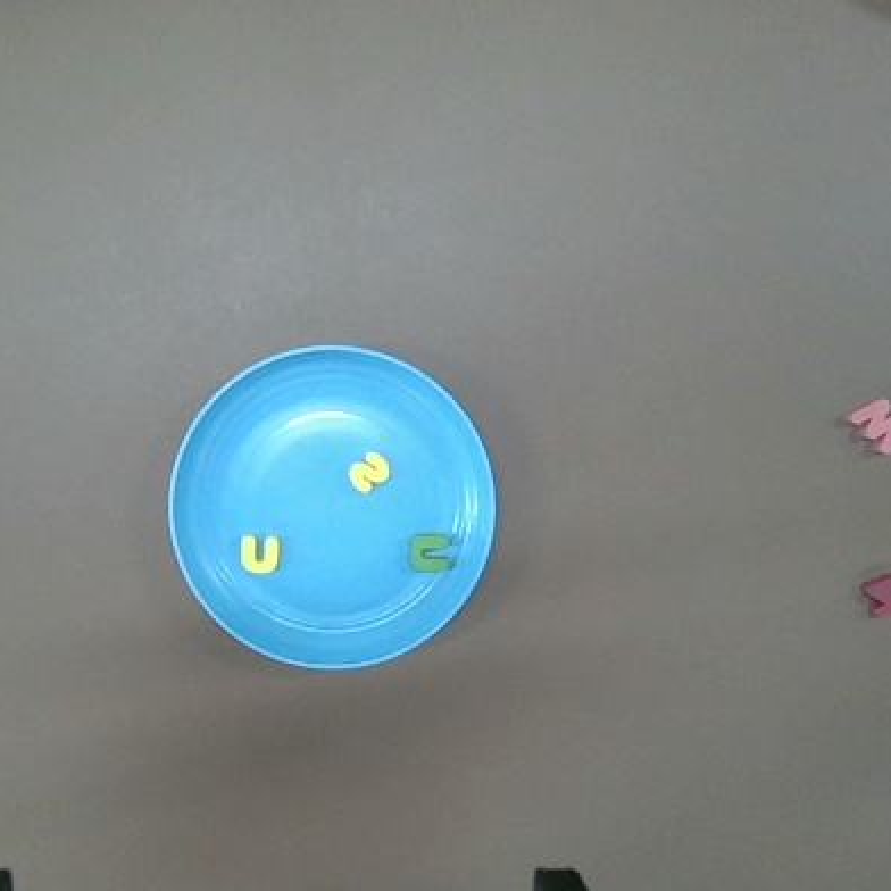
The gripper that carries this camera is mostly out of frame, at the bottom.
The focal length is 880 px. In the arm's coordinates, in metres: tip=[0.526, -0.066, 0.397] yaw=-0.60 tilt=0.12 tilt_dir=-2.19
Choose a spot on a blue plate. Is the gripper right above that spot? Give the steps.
Blue plate: pixel (332, 494)
Spot straight below the gripper: (316, 526)
Gap right in the image ≈ 0.010 m
Gap up in the image ≈ 0.019 m
Image right, in the arm's axes = (cos(yaw), sin(yaw)) = (cos(-0.60), sin(-0.60)) = (0.825, -0.565)
Image up, in the arm's axes = (-sin(yaw), cos(yaw)) = (0.565, 0.825)
Move = gap right × image right + gap up × image up = 0.010 × (0.825, -0.565) + 0.019 × (0.565, 0.825) = (0.019, 0.010) m
Target = tip + move = (0.526, -0.066) + (0.019, 0.010) = (0.545, -0.056) m
Distance to move = √(0.019² + 0.010²) = 0.021 m
Lined up (within 0.02 m)? 0.021 ≥ 0.02, so no
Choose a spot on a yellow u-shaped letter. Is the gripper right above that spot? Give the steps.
Yellow u-shaped letter: pixel (257, 562)
Spot straight below the gripper: (316, 526)
Gap right in the image ≈ -0.037 m
Gap up in the image ≈ -0.022 m
Image right, in the arm's axes = (cos(yaw), sin(yaw)) = (cos(-0.60), sin(-0.60)) = (0.825, -0.565)
Image up, in the arm's axes = (-sin(yaw), cos(yaw)) = (0.565, 0.825)
Move = gap right × image right + gap up × image up = -0.037 × (0.825, -0.565) + (-0.022) × (0.565, 0.825) = (-0.043, 0.003) m
Target = tip + move = (0.526, -0.066) + (-0.043, 0.003) = (0.483, -0.063) m
Distance to move = √((-0.043)² + 0.003²) = 0.043 m
Lined up (within 0.02 m)? 0.043 ≥ 0.02, so no
